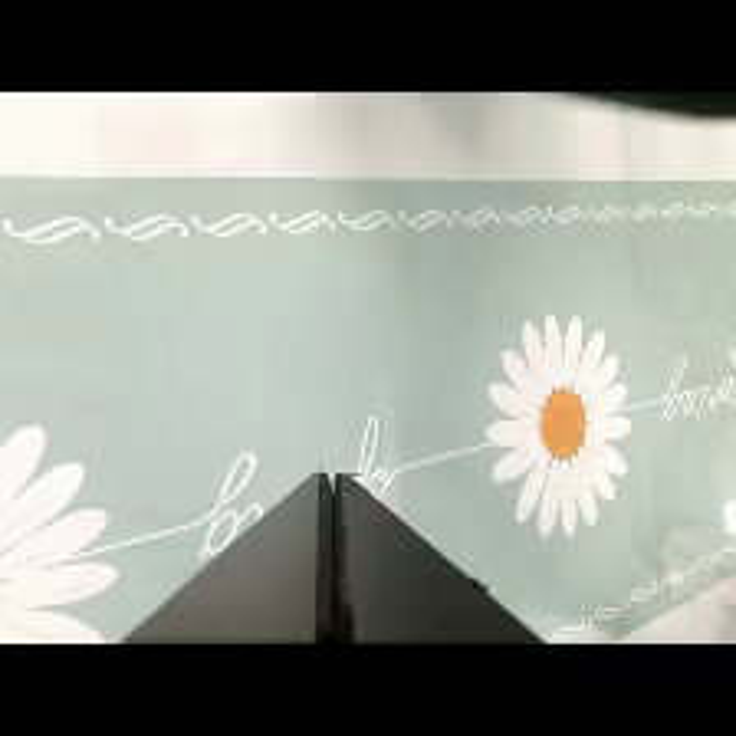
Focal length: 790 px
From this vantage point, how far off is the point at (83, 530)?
about 28 centimetres
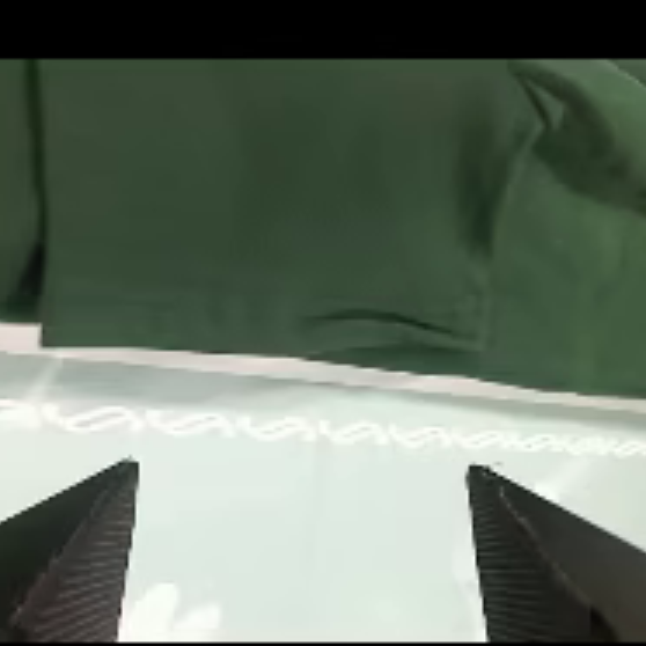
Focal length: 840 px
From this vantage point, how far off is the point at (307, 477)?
about 31 centimetres
